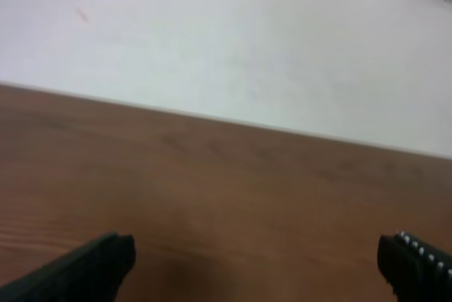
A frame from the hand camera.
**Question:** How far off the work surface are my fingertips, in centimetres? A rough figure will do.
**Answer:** 28 cm.

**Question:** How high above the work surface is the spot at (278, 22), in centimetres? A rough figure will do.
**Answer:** 24 cm.

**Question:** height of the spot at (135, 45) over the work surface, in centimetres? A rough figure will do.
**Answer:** 13 cm.

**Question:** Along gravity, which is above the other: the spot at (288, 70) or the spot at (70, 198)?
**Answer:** The spot at (288, 70).

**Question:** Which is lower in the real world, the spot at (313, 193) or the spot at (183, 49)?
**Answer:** The spot at (313, 193).

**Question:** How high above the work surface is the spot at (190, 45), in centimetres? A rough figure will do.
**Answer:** 16 cm.

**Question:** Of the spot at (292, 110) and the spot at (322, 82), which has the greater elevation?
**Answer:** The spot at (322, 82).

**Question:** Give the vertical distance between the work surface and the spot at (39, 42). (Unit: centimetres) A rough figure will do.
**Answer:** 10 cm.

